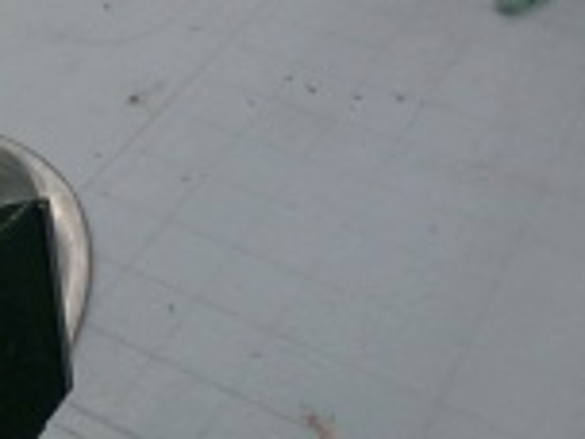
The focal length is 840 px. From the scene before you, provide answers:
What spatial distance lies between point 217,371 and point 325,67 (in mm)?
122

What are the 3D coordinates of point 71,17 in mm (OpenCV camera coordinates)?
(-82, -76, 321)

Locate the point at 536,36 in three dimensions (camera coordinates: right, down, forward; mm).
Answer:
(88, -66, 291)

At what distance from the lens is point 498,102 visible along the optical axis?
0.271 metres

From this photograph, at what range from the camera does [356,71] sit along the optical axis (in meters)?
0.287

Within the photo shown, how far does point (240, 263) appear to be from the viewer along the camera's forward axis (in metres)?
0.237

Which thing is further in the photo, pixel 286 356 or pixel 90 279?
pixel 90 279

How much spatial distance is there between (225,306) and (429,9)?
146 mm

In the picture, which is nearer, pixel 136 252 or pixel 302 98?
pixel 136 252

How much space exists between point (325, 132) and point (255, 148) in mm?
23

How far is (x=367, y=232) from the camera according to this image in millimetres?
239

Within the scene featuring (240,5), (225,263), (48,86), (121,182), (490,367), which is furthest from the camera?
(240,5)

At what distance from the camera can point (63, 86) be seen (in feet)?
0.964

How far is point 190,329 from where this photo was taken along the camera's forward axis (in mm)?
224

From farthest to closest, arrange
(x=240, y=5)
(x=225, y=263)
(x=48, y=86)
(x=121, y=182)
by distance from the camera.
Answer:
(x=240, y=5)
(x=48, y=86)
(x=121, y=182)
(x=225, y=263)

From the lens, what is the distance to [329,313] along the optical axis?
0.223 metres

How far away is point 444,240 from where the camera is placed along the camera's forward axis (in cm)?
23.5

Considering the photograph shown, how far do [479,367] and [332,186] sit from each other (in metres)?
0.074

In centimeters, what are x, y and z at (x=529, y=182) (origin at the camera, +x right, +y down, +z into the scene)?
(7.2, -1.1, 24.6)

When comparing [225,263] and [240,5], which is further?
[240,5]

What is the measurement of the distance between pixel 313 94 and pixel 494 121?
0.061 metres

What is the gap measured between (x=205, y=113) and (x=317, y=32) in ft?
0.183

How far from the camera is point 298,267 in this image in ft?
0.766
